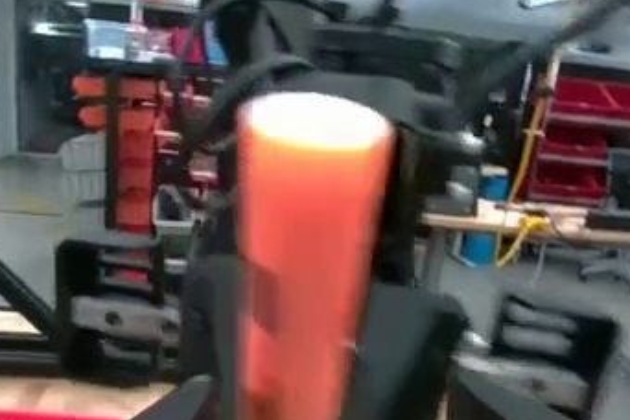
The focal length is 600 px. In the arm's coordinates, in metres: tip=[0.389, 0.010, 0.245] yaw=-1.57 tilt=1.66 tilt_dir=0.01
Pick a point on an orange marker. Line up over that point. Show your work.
Orange marker: at (314, 137)
Spot straight below the gripper: (329, 395)
Error right in the picture: about -0.009 m
Error up in the picture: about -0.015 m, after correcting for the viewing angle (in raw pixels, the point is above the landing spot)
Picture right, in the arm's axes = (cos(yaw), sin(yaw)) = (cos(-1.57), sin(-1.57)) = (0.001, -1.000)
Picture up, in the arm's axes = (-sin(yaw), cos(yaw)) = (1.000, 0.001)
Move = error right * picture right + error up * picture up = -0.009 * (0.001, -1.000) + (-0.015) * (1.000, 0.001) = (-0.015, 0.009) m
Target = tip + move = (0.389, 0.010) + (-0.015, 0.009) = (0.374, 0.019) m
Distance to move = sqrt((-0.015)^2 + 0.009^2) = 0.017 m
Already lined up (within 0.02 m)? 0.017 < 0.02, so yes
